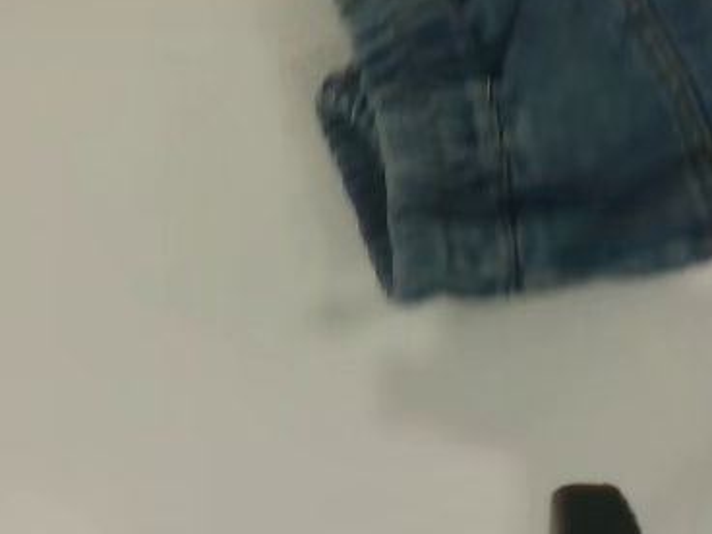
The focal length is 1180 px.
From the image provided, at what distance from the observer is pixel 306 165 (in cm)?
41.7

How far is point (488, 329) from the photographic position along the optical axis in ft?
1.343

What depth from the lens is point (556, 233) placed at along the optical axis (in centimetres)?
37.0

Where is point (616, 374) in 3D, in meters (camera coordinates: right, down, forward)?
(0.090, 0.037, 0.403)

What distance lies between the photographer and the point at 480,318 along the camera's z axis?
0.409 meters

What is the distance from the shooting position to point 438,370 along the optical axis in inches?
16.16

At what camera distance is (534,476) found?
40.4cm

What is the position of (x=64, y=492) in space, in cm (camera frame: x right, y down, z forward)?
(-10.2, 7.9, 42.1)

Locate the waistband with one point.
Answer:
(411, 151)

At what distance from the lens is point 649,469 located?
0.393m

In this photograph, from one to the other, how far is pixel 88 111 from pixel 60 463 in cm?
12.5

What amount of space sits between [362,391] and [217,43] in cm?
13.3

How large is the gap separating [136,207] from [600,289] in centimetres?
16.5

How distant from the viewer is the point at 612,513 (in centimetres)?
11.7

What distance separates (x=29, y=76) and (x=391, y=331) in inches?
6.21
